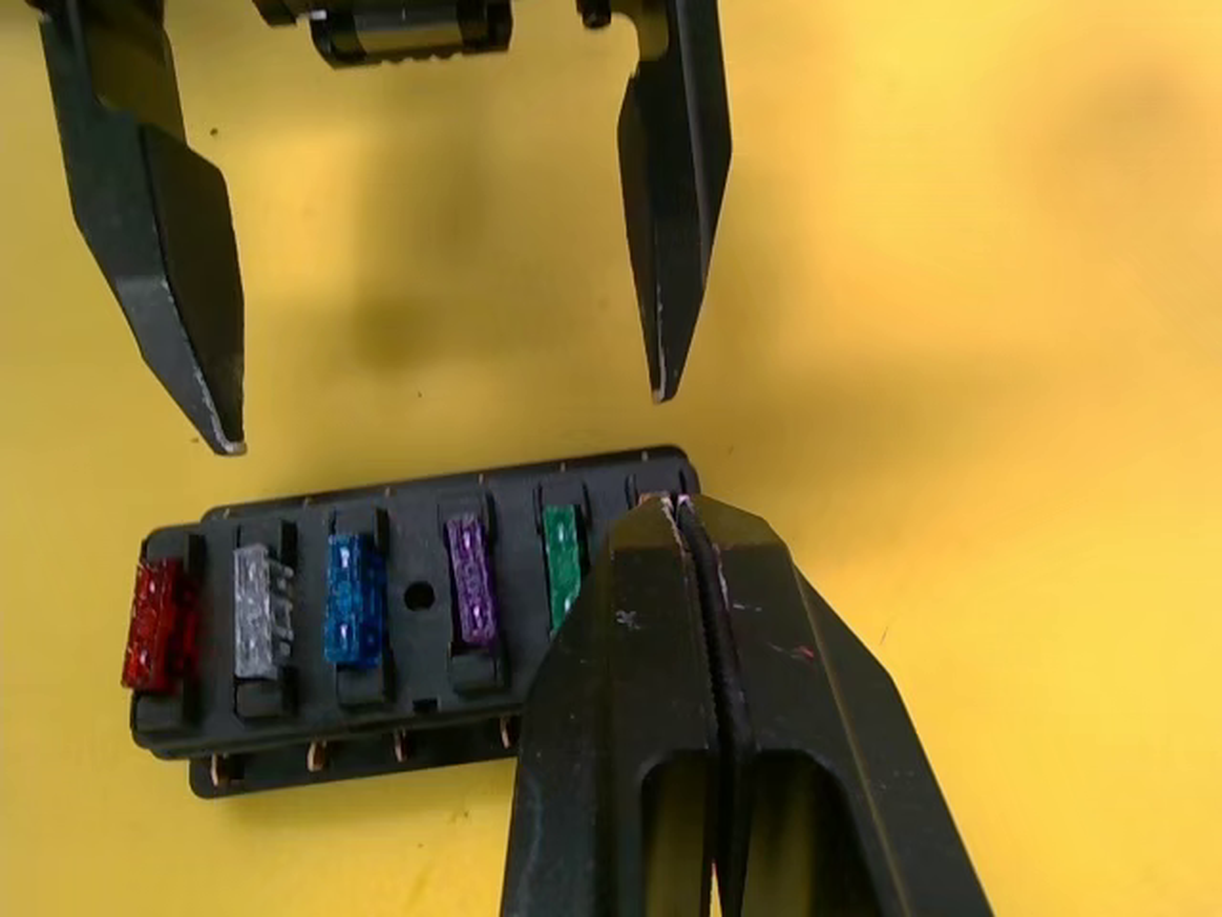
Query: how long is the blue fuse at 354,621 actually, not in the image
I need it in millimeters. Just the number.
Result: 21
